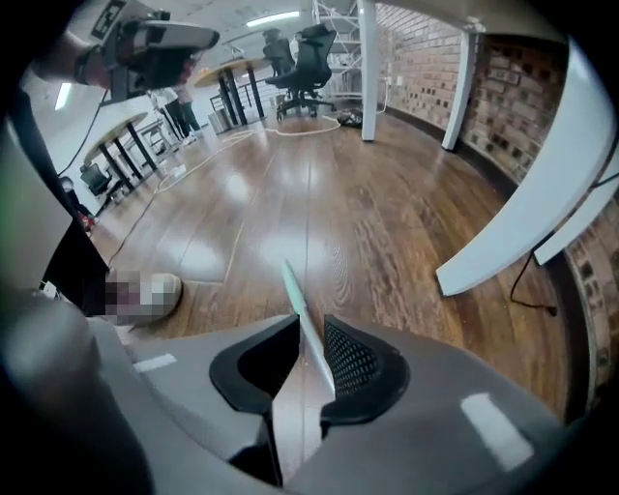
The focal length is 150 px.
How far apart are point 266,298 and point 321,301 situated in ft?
0.32

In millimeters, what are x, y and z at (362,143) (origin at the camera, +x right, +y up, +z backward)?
(234, 461, -569)

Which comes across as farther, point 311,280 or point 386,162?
point 386,162

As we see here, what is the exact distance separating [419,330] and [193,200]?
30.34 inches

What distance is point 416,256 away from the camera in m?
0.24

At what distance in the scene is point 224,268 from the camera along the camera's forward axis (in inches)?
11.26

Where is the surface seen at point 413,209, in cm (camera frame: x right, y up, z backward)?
(25.5, 8.6, -31.3)

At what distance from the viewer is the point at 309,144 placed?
613mm

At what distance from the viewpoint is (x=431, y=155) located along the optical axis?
1.577 ft

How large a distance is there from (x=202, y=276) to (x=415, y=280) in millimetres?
436

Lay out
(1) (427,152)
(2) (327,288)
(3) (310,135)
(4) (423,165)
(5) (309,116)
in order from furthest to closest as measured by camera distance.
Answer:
(5) (309,116)
(3) (310,135)
(1) (427,152)
(4) (423,165)
(2) (327,288)

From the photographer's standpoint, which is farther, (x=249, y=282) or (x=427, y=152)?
(x=427, y=152)

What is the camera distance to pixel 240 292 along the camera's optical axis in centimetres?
25.3

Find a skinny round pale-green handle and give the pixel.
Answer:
[301, 314]

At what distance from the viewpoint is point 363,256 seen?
26.1 centimetres

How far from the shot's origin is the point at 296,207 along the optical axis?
14.23 inches

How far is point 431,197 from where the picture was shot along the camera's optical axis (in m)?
0.33

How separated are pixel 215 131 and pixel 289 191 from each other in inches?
78.23
